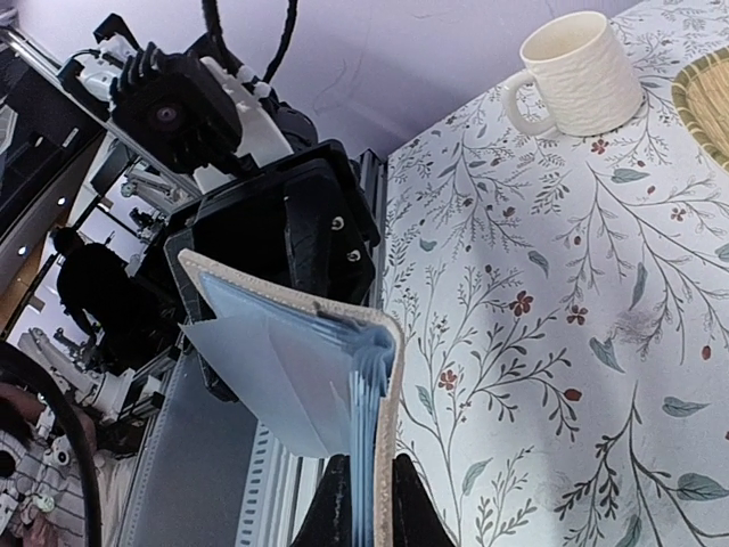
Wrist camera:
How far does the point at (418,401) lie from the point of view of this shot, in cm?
28.0
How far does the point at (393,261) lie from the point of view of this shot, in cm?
40.7
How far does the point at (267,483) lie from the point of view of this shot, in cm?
33.2
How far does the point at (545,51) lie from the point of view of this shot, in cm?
30.1
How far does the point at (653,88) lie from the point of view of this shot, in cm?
27.0
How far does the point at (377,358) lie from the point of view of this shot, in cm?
8.5
